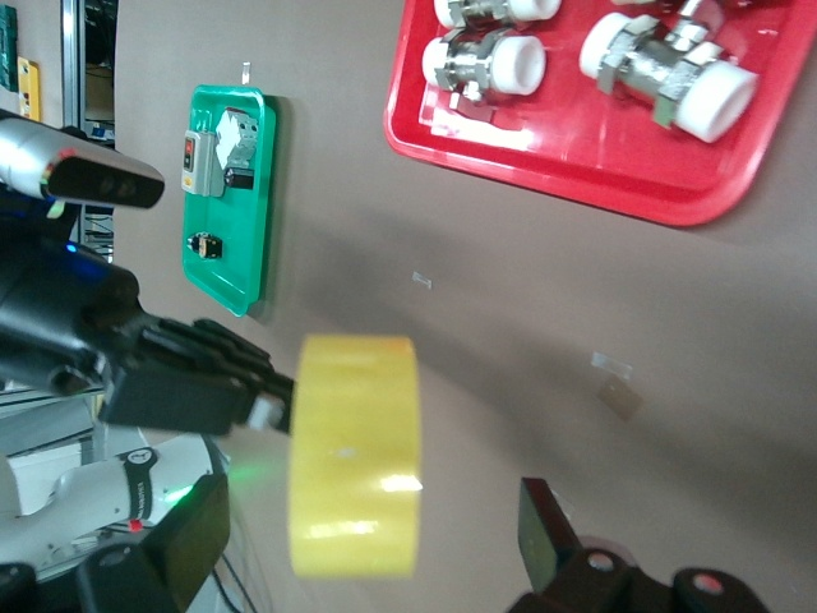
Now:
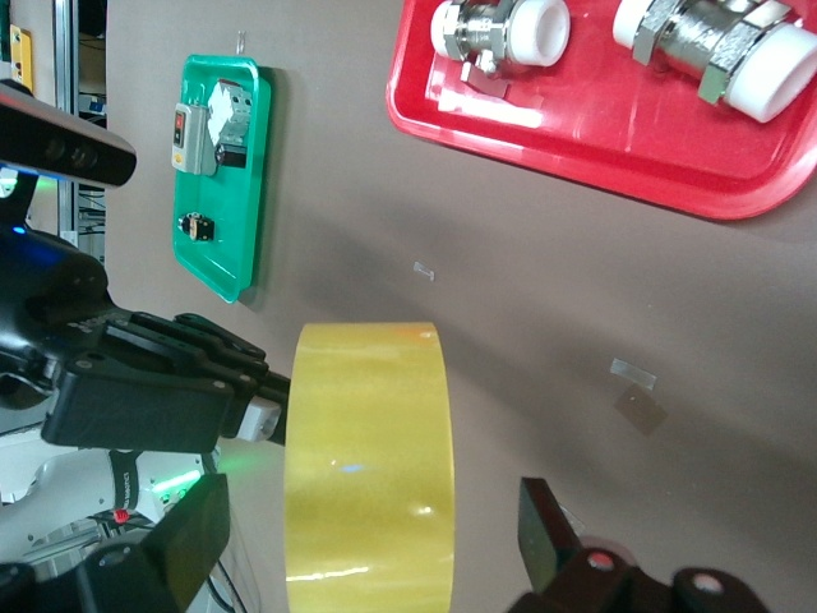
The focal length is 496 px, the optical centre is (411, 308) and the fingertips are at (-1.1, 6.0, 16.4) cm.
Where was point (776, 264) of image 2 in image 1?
[729, 264]
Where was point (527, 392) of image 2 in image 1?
[518, 387]
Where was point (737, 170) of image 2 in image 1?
[691, 183]
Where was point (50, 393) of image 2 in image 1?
[102, 386]
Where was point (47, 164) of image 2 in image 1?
[99, 197]
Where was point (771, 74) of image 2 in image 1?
[710, 103]
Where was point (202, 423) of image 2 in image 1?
[220, 413]
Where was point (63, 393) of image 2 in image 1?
[117, 386]
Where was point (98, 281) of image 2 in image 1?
[132, 291]
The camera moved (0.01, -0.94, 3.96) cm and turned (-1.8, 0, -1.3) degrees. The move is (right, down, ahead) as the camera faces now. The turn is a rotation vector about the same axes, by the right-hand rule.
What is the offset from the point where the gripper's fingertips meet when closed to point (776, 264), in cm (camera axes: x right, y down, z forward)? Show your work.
In image 1: (729, 264)
Lens distortion: small
With the camera's turn undone = (729, 264) rotated by (1.8, 0, 1.3) degrees = (731, 256)
Shift in x = 731 - 776 = -45 px
Pixels from centre = 731 - 411 = 320 px
Depth = (focal length × move right - pixels from centre × move ahead) / shift = (496 × 0.01 - 320 × 3.96) / (-45) = (4.96 - 1267.2) / (-45) = -1262.24 / (-45) = 28.0 cm
Right of the camera ≈ 20.9 cm
Down from the camera ≈ -2.5 cm
Offset = (right, down, depth) - fingertips = (20.9, -2.5, 28.0) - (-1.1, 6.0, 16.4) = (22.0, -8.5, 11.6) cm
Between the fingers? no
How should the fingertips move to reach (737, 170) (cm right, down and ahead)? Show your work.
In image 1: (691, 183)
Lens distortion: small
With the camera's turn undone = (691, 183) rotated by (1.8, 0, 1.3) degrees = (696, 173)
Shift in x = 696 - 737 = -41 px
Pixels from centre = 696 - 411 = 285 px
Depth = (focal length × move right - pixels from centre × move ahead) / shift = (496 × 0.01 - 285 × 3.96) / (-41) = (4.96 - 1128.6) / (-41) = -1123.64 / (-41) = 27.4 cm
Right of the camera ≈ 18.3 cm
Down from the camera ≈ -7.7 cm
Offset = (right, down, depth) - fingertips = (18.3, -7.7, 27.4) - (-1.1, 6.0, 16.4) = (19.4, -13.7, 11.0) cm
Between the fingers? no
